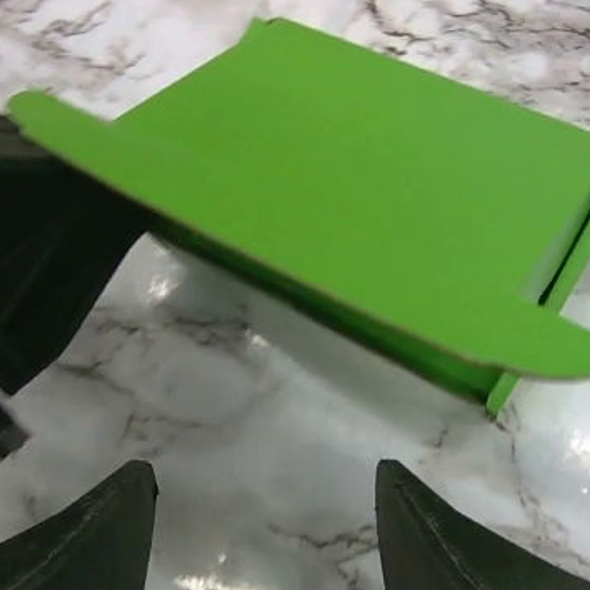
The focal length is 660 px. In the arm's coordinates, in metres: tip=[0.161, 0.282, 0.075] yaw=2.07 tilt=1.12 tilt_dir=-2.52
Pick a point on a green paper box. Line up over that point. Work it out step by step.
Green paper box: pixel (427, 214)
Where the gripper would land: (320, 497)
Error right in the image ≈ 0.041 m
Error up in the image ≈ 0.060 m
Image right, in the arm's axes = (cos(yaw), sin(yaw)) = (cos(2.07), sin(2.07)) = (-0.479, 0.878)
Image up, in the arm's axes = (-sin(yaw), cos(yaw)) = (-0.878, -0.479)
Move = error right × image right + error up × image up = 0.041 × (-0.479, 0.878) + 0.060 × (-0.878, -0.479) = (-0.072, 0.007) m
New position = tip + move = (0.161, 0.282) + (-0.072, 0.007) = (0.089, 0.289) m
Distance to move = √((-0.072)² + 0.007²) = 0.072 m
Lined up before moving (within 0.02 m)? 0.072 ≥ 0.02, so no
